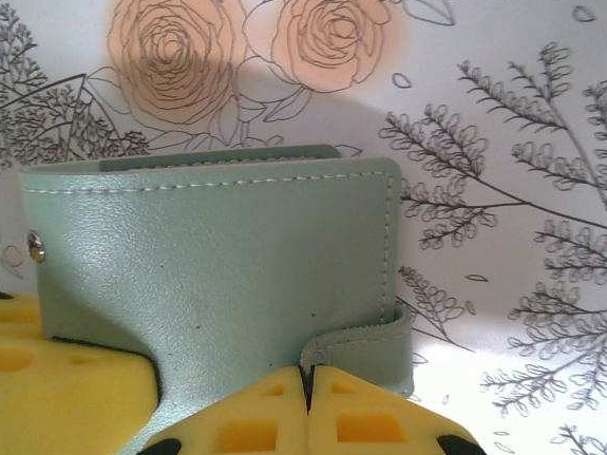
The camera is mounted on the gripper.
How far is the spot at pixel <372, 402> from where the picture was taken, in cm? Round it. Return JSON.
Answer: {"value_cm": 7}
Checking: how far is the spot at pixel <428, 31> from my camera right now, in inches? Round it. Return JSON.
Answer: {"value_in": 4}
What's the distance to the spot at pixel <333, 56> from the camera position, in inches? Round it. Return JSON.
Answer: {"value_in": 4}
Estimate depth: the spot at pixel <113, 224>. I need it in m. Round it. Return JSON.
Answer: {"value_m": 0.08}
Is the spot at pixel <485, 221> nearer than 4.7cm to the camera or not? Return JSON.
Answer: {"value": false}
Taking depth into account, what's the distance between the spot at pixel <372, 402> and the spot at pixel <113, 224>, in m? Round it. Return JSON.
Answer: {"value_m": 0.06}
